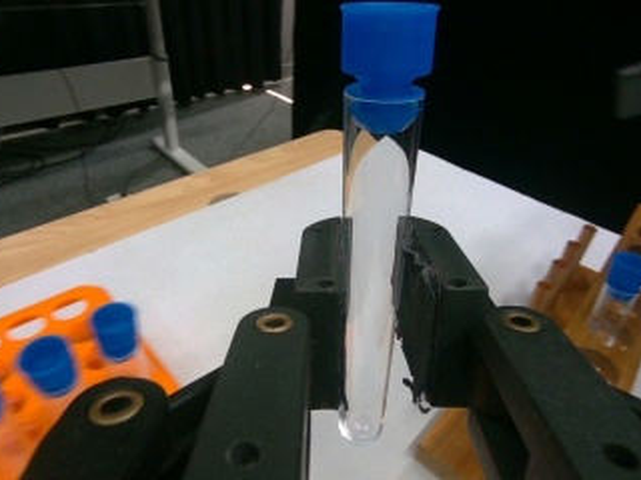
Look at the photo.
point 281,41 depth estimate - 100.3 in
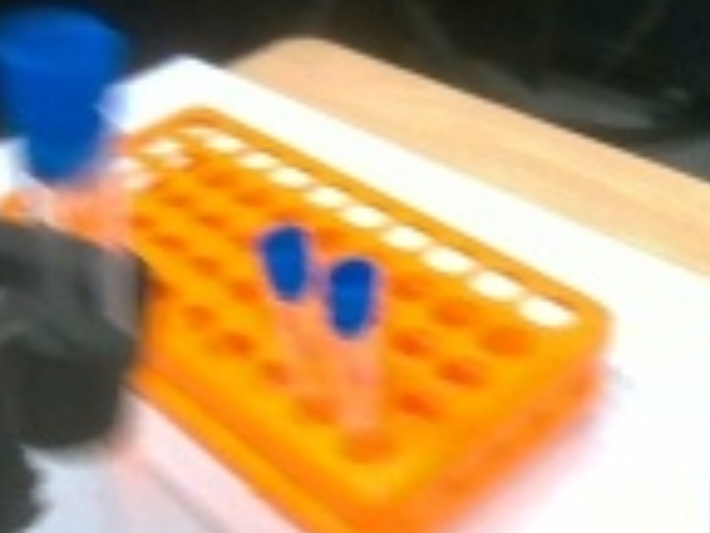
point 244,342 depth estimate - 14.8 in
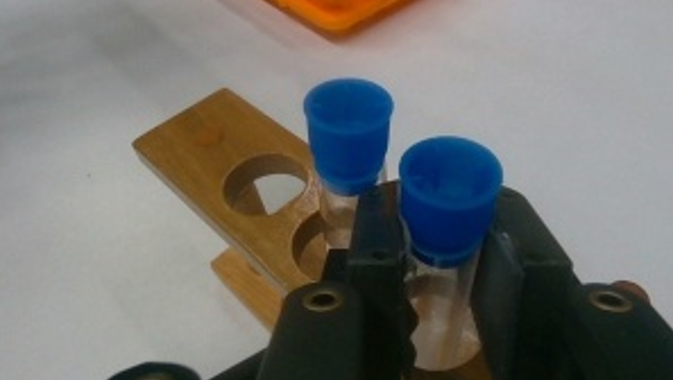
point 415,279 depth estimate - 3.4 in
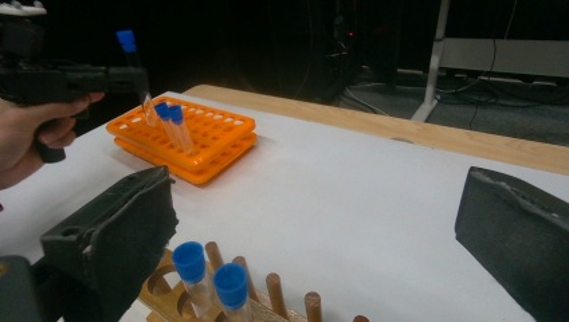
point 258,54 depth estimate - 63.6 in
